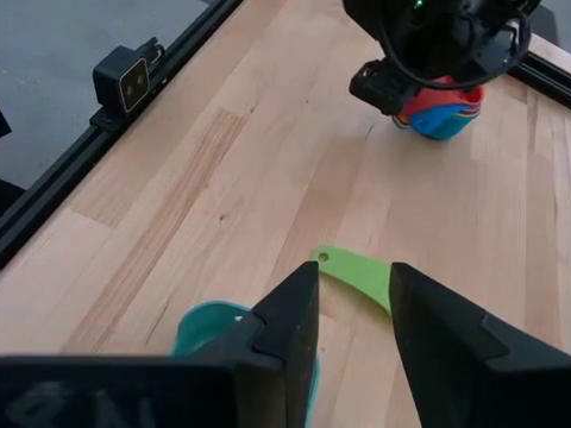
Operator: what sideways move puts the gripper in line with the teal basket near (x=211, y=320)? (Unit: centimeters) Use signs: + is right.
Robot: -8.9
Operator: For alignment with the teal basket near (x=211, y=320), how much vertical motion in the tool frame does the gripper need? (Unit: centimeters) Positive means up.
Robot: -12.4
Operator: How far off is the teal basket near (x=211, y=320) from whoever took this picture? (Unit: centimeters)
Robot: 29.1
